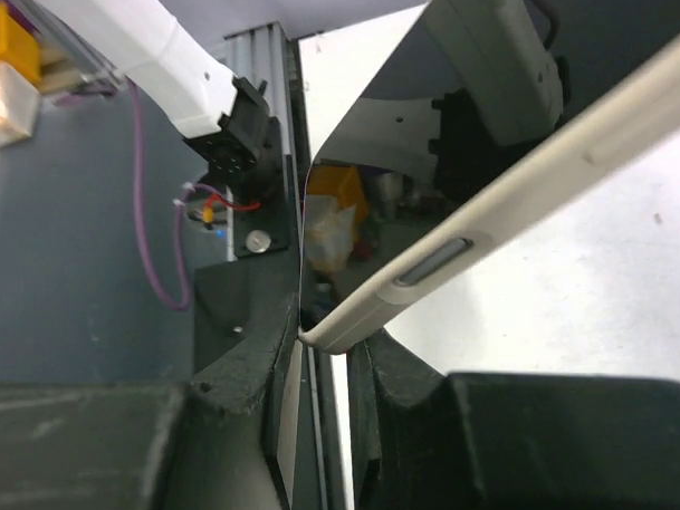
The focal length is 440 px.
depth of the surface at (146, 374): 19.6 inches
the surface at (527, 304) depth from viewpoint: 17.0 inches
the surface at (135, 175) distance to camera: 23.9 inches
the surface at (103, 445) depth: 1.2 inches
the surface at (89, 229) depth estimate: 23.9 inches
